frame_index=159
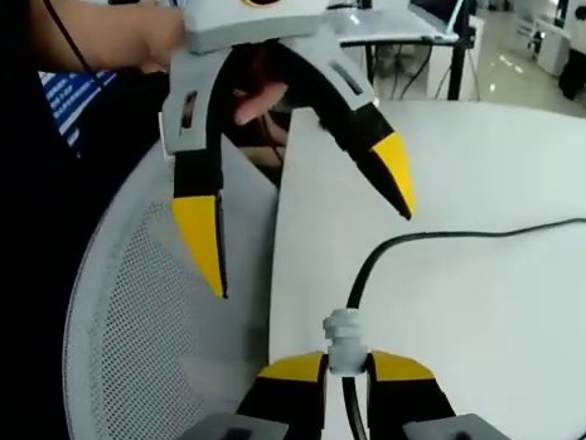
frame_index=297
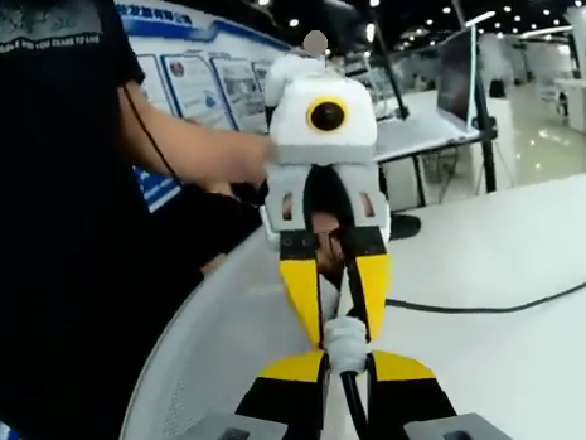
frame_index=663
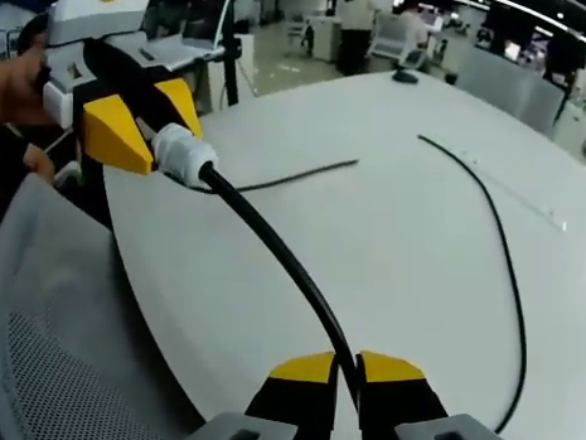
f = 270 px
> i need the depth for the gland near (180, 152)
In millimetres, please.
101
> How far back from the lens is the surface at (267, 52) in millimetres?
3959
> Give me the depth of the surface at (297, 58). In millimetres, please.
3823
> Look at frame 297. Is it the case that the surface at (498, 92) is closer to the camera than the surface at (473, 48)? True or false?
false
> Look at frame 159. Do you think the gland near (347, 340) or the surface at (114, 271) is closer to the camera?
gland near (347, 340)
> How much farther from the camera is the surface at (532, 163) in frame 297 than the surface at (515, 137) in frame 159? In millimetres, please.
1520
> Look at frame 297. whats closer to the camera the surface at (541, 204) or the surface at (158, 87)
surface at (541, 204)
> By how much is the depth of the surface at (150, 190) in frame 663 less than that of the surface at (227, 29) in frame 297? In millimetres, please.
1830
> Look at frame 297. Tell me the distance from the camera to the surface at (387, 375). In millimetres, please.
81
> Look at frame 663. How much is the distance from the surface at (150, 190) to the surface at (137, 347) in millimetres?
254
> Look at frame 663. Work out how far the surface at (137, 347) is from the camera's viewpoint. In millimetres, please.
228
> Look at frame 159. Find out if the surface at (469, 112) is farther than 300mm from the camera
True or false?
true
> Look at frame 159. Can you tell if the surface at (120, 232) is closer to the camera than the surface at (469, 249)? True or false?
true
